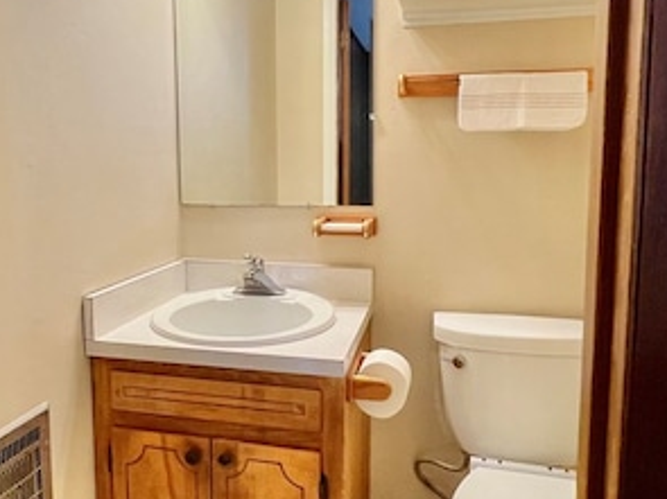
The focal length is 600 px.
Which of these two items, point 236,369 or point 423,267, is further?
point 423,267

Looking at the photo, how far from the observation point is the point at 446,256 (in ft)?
6.17

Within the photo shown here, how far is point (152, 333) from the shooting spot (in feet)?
5.17

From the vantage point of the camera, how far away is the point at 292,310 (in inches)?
72.1

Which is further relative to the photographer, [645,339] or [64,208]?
[64,208]

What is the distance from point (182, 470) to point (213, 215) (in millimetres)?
829

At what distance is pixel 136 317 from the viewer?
169cm

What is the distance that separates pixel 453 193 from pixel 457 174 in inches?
2.2

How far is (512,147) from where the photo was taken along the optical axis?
1802mm

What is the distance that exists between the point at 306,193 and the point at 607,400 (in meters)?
1.47

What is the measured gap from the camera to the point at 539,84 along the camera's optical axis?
167cm

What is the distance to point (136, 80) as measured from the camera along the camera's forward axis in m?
1.69

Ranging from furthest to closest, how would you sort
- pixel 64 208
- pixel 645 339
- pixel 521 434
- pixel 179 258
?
pixel 179 258
pixel 521 434
pixel 64 208
pixel 645 339

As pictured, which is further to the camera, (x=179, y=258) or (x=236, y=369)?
(x=179, y=258)

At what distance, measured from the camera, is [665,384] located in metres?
0.47

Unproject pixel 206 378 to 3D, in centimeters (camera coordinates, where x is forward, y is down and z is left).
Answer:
(149, 32, 32)

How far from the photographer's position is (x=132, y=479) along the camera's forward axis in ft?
5.15

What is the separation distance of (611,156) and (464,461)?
166cm

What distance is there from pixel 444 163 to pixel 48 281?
1.16 m

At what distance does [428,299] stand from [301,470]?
68cm

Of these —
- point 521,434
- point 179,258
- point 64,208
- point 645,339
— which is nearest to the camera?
point 645,339

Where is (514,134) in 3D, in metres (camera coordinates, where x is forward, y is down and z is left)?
(1.80, -0.35, -0.53)

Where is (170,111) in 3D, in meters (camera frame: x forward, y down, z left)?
(1.92, -0.46, 0.54)
